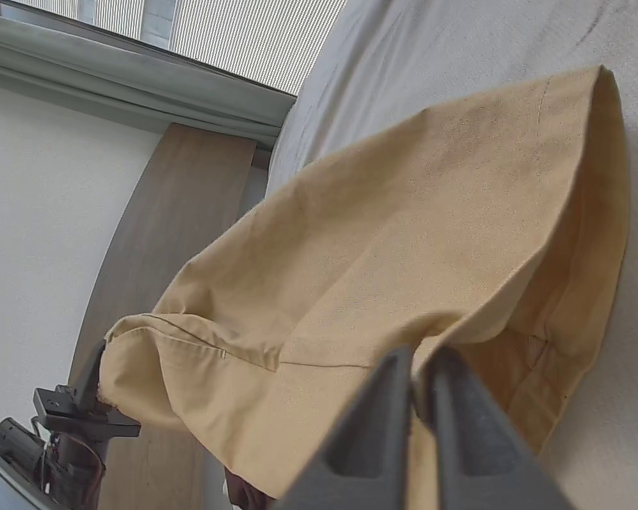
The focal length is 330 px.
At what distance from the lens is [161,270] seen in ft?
3.550

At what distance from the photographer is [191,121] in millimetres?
1320

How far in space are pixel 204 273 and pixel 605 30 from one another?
0.333 m

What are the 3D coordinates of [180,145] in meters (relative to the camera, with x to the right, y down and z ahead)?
(-0.589, -0.417, 1.323)

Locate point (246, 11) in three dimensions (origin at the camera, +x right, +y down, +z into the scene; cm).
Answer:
(-34.3, -91.5, 109.8)

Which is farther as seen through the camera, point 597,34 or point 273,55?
point 273,55

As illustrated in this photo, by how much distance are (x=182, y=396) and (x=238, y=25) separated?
1.368 m

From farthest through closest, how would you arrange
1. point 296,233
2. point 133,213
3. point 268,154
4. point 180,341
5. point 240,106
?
point 268,154
point 240,106
point 133,213
point 180,341
point 296,233

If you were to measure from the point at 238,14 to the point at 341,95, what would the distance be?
0.981 metres

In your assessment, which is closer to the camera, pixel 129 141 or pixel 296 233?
pixel 296 233

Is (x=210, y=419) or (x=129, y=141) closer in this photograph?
(x=210, y=419)

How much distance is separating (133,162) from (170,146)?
0.577 ft

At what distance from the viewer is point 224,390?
0.797 feet

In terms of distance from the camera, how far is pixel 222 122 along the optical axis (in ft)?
4.335

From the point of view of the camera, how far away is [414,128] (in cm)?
14.5

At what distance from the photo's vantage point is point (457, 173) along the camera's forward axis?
0.399ft

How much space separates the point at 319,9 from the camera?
107.5 cm

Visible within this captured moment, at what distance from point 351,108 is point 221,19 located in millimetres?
1109

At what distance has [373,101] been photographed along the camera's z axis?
1.160ft

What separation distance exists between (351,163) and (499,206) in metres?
0.096

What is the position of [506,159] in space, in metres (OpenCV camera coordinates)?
(0.064, -0.032, 0.098)

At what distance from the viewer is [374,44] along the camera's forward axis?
0.397 meters

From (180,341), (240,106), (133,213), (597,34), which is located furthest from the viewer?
(240,106)
